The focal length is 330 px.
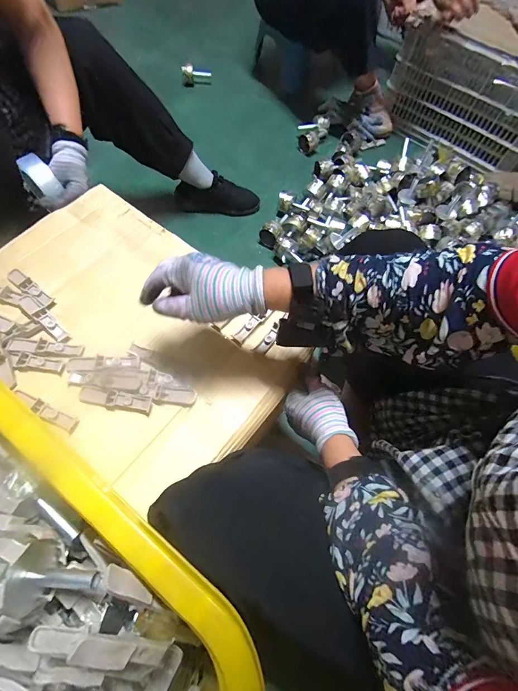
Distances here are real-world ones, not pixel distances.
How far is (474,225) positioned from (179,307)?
0.94m

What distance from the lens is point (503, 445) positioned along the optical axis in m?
0.22

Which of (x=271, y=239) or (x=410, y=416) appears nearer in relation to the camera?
(x=410, y=416)

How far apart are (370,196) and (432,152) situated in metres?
0.37

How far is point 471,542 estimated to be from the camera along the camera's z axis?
212 mm

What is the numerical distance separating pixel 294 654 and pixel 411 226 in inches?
39.23

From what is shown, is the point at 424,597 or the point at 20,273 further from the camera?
the point at 20,273

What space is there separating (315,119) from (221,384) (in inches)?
42.30

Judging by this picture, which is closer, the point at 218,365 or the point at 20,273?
the point at 218,365

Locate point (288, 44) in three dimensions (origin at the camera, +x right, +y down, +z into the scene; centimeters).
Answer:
(10.8, -108.6, 118.5)

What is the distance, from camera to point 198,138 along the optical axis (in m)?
1.26

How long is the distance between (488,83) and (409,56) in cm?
26.5

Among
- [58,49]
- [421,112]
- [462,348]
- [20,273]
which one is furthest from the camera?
[421,112]

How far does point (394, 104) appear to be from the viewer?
3.574 ft

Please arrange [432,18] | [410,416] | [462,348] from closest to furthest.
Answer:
[462,348]
[410,416]
[432,18]

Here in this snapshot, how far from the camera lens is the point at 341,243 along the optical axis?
877mm

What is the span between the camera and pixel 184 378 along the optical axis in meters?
0.44

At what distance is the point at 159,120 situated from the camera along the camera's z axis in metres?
0.79

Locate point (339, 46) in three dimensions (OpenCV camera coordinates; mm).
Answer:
(271, -1005, 1103)

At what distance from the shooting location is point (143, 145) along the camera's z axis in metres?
0.82

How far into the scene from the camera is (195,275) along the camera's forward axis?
340 millimetres

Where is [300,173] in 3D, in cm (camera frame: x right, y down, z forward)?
(14.8, -62.3, 118.6)

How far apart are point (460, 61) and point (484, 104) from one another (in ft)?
0.56
